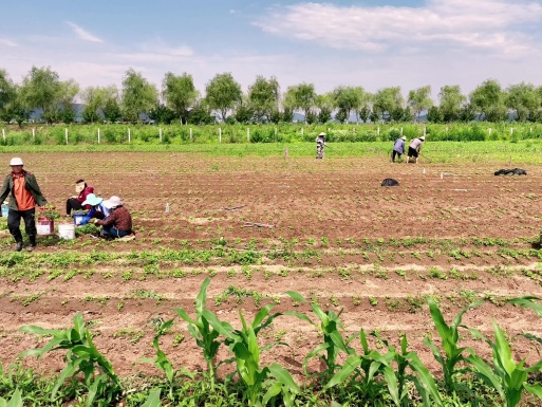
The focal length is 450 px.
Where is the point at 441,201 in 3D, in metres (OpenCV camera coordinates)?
(4.03, -0.05, 10.51)

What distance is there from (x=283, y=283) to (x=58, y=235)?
4.65 m

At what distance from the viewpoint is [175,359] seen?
4.11 meters

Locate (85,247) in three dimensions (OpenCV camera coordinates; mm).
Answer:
(-2983, 714, 7454)

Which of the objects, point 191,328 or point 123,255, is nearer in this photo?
point 191,328

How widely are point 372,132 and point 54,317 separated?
95.4ft

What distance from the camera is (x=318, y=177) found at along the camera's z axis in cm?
1470

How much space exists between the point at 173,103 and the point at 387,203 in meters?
52.8

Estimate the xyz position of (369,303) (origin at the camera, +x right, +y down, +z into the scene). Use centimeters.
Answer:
(113, 115, 514)

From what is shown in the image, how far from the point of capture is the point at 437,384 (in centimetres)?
357

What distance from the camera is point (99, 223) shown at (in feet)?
25.3

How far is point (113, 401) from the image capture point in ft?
11.6

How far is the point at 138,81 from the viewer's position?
5752 centimetres

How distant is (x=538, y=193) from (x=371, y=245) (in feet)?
21.8

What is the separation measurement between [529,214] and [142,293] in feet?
26.0

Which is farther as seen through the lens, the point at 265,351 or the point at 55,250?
the point at 55,250

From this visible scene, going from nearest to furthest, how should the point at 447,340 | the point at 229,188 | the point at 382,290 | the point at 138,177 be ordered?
the point at 447,340, the point at 382,290, the point at 229,188, the point at 138,177

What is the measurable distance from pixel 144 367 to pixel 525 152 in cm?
2299

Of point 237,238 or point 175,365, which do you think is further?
point 237,238

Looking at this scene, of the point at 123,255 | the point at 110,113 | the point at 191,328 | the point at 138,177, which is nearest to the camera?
the point at 191,328

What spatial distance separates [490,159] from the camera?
1921 cm

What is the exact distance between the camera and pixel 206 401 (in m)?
3.52

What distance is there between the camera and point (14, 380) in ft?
12.4
